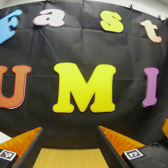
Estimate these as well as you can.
What's the distance between the surface at 44,77 and the surface at 63,74 in centimeters? Number only.
Answer: 11.2
The light wooden table at 59,165 is how far from the camera in centimeters? Number only.
Answer: 42.9
Depth reading at the surface at 67,82 in centimeters? Number only.
Answer: 58.7
